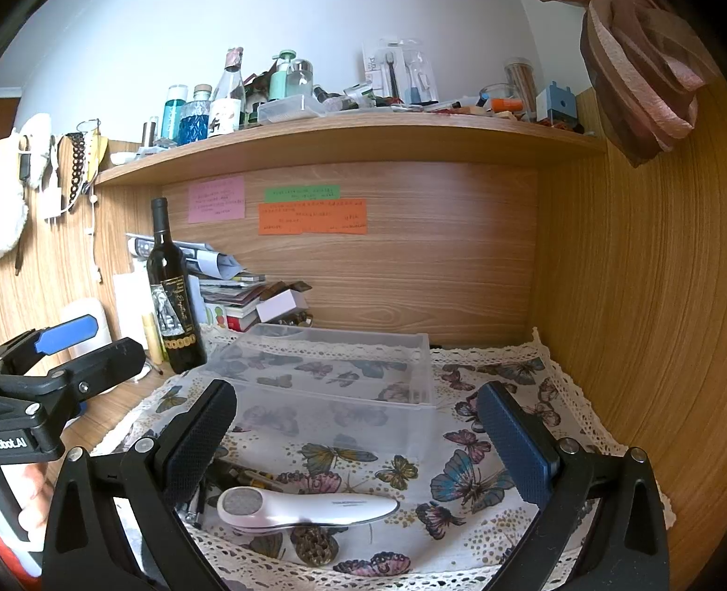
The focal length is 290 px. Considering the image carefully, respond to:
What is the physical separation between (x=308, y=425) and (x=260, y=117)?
1.073ft

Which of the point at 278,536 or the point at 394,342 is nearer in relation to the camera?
the point at 278,536

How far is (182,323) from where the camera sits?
38.8cm

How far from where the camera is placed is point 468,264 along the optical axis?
487mm

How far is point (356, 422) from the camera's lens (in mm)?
259

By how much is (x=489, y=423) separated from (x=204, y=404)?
100 millimetres

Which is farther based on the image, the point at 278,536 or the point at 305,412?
the point at 305,412

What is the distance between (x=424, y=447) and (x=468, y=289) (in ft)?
1.043

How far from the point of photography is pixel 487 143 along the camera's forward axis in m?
0.295

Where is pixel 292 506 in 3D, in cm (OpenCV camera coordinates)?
(-5.4, 16.2, 17.5)

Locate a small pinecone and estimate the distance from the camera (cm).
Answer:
[316, 546], 15.9 cm

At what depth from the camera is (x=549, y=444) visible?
61 millimetres

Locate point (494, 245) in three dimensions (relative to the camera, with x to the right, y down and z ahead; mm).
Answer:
(233, -90, 470)

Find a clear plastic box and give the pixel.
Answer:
(335, 372)

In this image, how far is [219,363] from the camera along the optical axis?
41.7 cm

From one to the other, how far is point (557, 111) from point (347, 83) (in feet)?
1.211

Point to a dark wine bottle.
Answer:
[173,297]

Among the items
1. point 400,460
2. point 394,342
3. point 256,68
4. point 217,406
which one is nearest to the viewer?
point 217,406

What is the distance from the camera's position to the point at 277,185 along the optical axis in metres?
0.486

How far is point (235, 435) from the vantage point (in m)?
0.276
